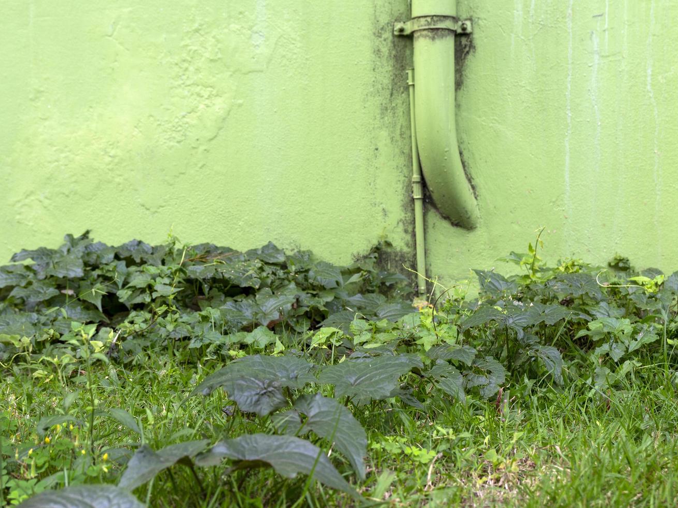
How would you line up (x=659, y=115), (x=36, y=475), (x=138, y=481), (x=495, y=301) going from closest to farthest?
1. (x=138, y=481)
2. (x=36, y=475)
3. (x=495, y=301)
4. (x=659, y=115)

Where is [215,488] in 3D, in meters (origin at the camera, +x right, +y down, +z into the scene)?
(-0.26, 0.50, 1.38)

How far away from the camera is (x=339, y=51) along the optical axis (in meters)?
3.22

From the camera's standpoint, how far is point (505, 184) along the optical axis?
10.5 feet

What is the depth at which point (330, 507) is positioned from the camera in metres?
1.37

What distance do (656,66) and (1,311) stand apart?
319cm

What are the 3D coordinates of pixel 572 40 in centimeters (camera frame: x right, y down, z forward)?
(112, -102, 311)

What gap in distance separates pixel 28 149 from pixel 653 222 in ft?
10.2

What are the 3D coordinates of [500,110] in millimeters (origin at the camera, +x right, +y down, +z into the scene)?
(790, -703, 3185)

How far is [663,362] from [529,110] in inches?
55.1

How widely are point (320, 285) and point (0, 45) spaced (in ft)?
6.66

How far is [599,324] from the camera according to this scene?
2.32 metres

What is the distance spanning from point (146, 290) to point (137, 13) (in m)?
1.40

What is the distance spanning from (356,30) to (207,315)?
5.22ft

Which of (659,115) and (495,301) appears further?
(659,115)

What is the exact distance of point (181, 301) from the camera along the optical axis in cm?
294

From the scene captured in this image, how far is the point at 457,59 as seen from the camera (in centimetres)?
319

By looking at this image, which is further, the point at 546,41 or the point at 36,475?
the point at 546,41

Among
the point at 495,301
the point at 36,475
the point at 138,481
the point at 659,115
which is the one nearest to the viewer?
the point at 138,481

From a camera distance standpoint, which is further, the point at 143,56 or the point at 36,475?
the point at 143,56

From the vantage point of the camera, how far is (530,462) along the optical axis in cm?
165

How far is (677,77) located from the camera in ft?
9.98

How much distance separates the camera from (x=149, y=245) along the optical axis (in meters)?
3.24
